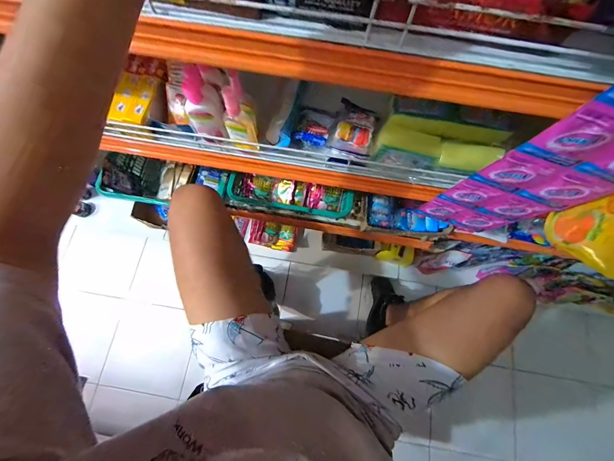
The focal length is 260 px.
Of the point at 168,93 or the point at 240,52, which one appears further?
the point at 168,93

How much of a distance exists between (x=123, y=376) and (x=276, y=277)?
0.659 metres

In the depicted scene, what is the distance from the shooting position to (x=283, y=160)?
494 millimetres

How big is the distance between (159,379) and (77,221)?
67.5 cm

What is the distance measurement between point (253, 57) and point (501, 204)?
448 mm

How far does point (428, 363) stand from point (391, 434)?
0.136m

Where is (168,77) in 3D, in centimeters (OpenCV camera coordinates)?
(-24.7, -27.2, 46.6)

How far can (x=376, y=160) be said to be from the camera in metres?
0.456

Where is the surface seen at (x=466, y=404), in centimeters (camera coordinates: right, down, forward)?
(65.0, 70.9, 106.6)

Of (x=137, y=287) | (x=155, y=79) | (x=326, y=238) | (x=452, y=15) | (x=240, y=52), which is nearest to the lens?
(x=452, y=15)

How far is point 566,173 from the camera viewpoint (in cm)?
33.7

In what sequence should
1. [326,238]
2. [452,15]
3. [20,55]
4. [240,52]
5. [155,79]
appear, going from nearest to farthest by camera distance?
[20,55], [452,15], [240,52], [155,79], [326,238]

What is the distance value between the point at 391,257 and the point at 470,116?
572mm

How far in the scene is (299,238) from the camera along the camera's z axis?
947 millimetres

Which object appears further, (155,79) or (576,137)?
(155,79)

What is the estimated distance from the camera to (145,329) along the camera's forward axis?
102.5 centimetres

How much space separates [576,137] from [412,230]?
409 mm

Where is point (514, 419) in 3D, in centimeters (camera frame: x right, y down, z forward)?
(71.6, 65.2, 90.3)

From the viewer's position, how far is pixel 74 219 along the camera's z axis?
38.83 inches

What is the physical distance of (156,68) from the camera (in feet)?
1.573

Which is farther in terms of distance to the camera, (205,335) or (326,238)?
(326,238)

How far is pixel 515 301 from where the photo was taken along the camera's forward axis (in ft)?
1.463

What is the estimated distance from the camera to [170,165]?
28.99 inches
